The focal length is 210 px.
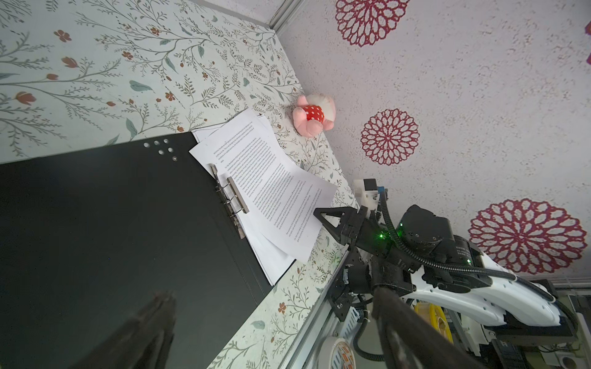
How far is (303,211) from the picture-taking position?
1.680 feet

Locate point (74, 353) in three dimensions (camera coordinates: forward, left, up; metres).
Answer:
(0.204, 0.202, -0.159)

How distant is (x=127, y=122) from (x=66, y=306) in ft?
0.735

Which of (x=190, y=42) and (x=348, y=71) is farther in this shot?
(x=348, y=71)

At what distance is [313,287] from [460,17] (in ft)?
2.322

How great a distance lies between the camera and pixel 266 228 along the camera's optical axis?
417 millimetres

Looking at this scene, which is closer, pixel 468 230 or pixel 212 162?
pixel 212 162

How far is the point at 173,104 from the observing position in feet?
1.203

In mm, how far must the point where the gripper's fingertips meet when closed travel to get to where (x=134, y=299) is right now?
243

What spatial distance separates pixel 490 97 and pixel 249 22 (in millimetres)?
699

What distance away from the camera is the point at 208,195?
0.354 m

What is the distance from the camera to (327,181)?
24.17 inches

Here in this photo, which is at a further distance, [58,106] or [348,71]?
[348,71]

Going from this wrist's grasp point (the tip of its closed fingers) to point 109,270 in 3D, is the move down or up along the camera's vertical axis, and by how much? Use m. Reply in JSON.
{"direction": "down", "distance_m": 0.045}

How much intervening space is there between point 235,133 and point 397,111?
51.9 centimetres

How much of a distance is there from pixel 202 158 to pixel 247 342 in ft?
0.957

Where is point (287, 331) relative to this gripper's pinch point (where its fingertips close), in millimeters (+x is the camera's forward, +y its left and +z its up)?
(284, -18, -204)

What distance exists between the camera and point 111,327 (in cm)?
22.7

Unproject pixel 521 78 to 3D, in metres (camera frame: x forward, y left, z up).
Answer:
(0.482, -0.570, 0.228)

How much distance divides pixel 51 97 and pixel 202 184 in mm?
208

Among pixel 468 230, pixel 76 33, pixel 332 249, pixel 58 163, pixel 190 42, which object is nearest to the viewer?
pixel 58 163

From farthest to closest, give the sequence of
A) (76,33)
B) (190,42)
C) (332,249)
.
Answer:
(332,249)
(190,42)
(76,33)

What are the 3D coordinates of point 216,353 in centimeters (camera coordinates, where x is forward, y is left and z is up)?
(28.8, 8.6, -22.3)

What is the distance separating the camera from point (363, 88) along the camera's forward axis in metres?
0.675

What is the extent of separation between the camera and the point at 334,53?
69.2 cm

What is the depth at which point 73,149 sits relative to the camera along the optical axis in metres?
0.254

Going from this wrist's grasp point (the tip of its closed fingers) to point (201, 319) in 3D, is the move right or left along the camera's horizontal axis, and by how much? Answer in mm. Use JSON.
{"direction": "left", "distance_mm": 107}
